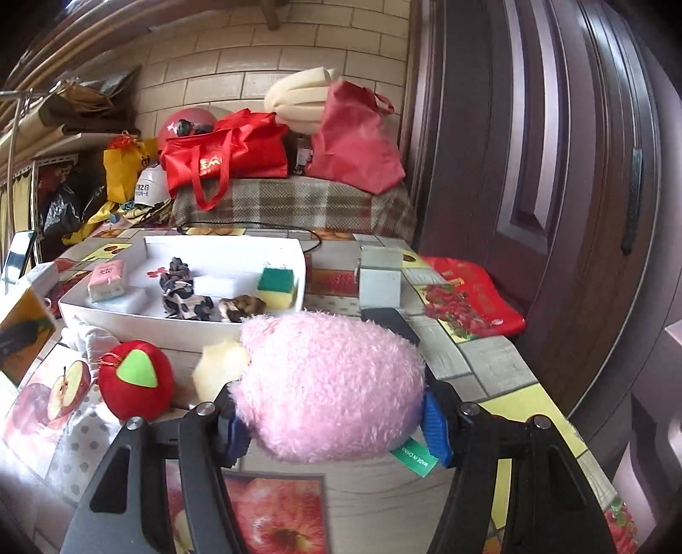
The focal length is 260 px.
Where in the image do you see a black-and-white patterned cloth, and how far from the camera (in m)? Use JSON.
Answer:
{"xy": [183, 305], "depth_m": 0.236}

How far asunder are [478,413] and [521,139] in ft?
2.39

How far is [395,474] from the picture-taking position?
0.14 m

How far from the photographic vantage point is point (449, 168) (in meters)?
0.65

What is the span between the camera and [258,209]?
0.70 metres

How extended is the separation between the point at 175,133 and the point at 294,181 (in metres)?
0.48

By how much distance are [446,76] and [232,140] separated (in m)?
0.64

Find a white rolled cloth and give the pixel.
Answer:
(92, 339)

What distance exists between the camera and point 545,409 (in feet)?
0.57

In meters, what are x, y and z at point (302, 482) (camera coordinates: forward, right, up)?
(0.132, -0.022, -0.121)

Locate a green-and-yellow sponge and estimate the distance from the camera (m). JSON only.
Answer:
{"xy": [277, 288], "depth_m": 0.300}

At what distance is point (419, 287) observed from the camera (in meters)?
0.40

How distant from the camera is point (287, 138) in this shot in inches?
30.08

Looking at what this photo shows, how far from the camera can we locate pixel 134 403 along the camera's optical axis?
0.423 feet

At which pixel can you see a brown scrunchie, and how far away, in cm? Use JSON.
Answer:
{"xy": [243, 307], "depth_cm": 26.4}

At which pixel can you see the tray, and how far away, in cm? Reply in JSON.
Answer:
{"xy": [299, 256], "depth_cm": 38.0}

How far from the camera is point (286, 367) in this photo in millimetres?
86

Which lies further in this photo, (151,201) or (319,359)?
(151,201)

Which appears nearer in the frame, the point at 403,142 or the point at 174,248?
the point at 174,248

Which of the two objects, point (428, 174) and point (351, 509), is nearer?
point (351, 509)

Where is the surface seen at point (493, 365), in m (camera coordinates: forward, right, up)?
(0.236, 0.165, -0.081)

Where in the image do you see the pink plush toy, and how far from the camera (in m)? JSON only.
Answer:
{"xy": [330, 384], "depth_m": 0.083}

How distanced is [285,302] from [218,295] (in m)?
0.08
